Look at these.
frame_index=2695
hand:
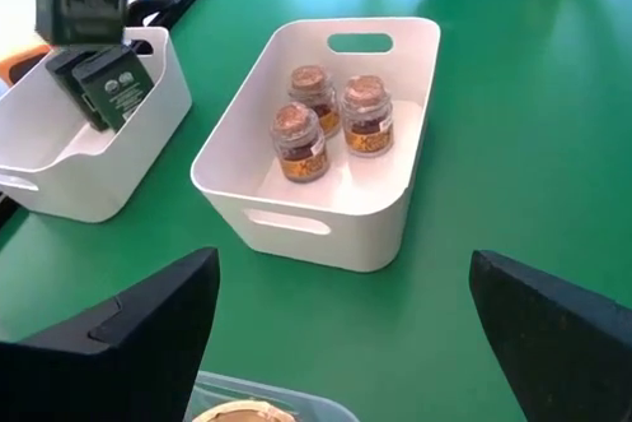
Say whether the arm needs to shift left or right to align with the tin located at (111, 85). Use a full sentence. To line up with the tin located at (111, 85), the gripper must shift left.
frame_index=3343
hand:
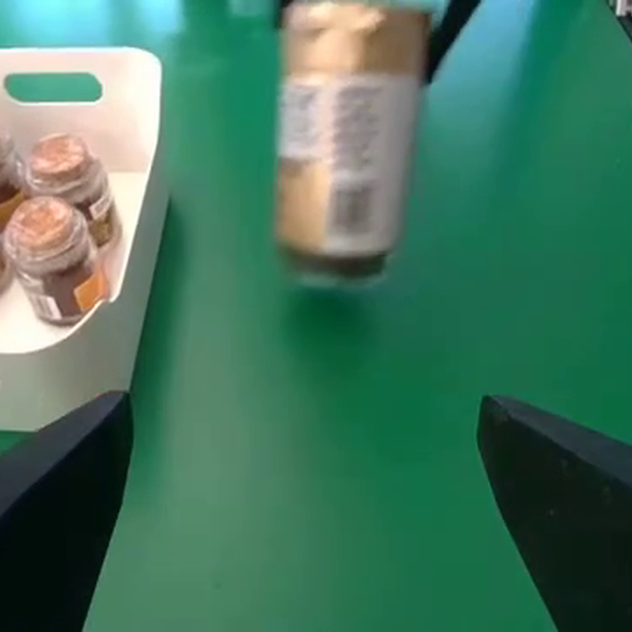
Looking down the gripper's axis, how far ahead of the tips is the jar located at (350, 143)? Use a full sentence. Measured along the approach axis, the fingertips are short of the jar located at (350, 143) by 5.3 in.
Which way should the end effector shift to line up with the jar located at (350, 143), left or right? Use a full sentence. The side of the gripper that the jar located at (350, 143) is on is the right.
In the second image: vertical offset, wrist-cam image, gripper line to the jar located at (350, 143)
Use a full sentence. The up/down move of the end effector in its own frame that lines it up with the jar located at (350, 143) is 1.8 in up.
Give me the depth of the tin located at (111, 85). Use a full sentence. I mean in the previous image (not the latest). The camera's distance to the tin located at (111, 85) comes out to 15.5 in.
